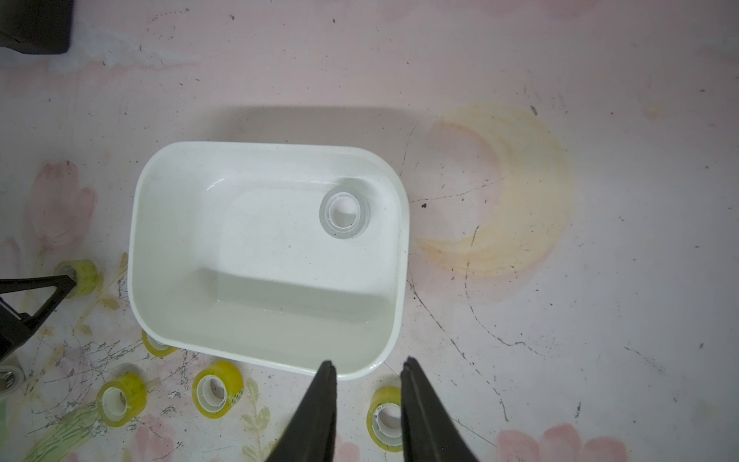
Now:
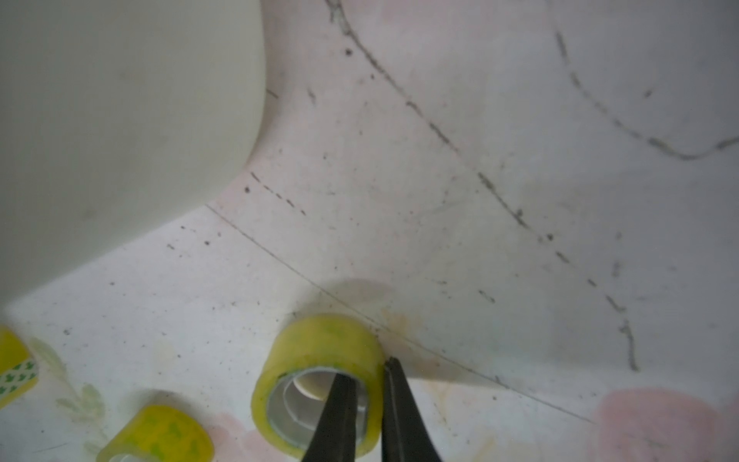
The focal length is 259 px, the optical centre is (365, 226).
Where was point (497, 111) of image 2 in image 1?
[455, 322]
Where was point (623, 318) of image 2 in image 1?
[499, 397]
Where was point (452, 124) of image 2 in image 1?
[443, 323]
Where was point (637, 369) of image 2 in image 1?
[508, 420]
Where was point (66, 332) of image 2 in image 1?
[269, 376]
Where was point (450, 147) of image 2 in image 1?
[442, 329]
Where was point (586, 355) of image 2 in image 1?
[489, 412]
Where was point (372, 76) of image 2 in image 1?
[420, 306]
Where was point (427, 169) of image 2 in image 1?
[435, 335]
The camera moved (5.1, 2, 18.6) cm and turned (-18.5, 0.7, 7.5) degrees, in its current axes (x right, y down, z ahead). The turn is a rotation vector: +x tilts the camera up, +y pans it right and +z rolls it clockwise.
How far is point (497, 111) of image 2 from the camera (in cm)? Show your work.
Match in image 1: (455, 322)
Lens distortion: small, but non-square pixels can throw off triangulation
Estimated depth ≈ 6.8 cm
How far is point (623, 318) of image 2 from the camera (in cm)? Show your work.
Match in image 1: (499, 397)
Lens distortion: small, but non-square pixels can throw off triangulation
Estimated depth ≈ 8.0 cm
